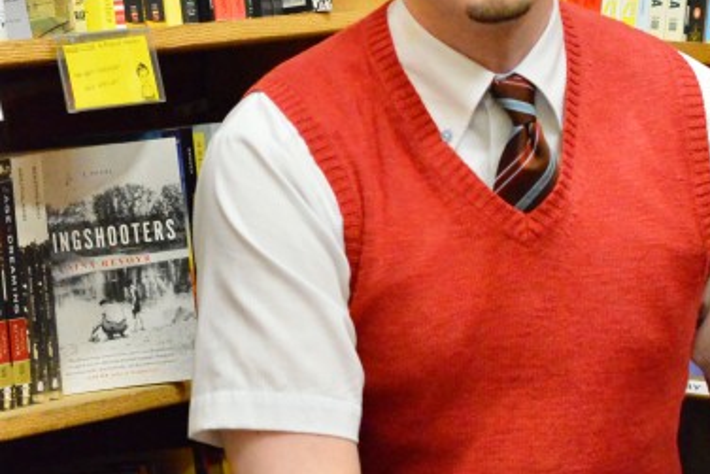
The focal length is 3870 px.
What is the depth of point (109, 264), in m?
3.192
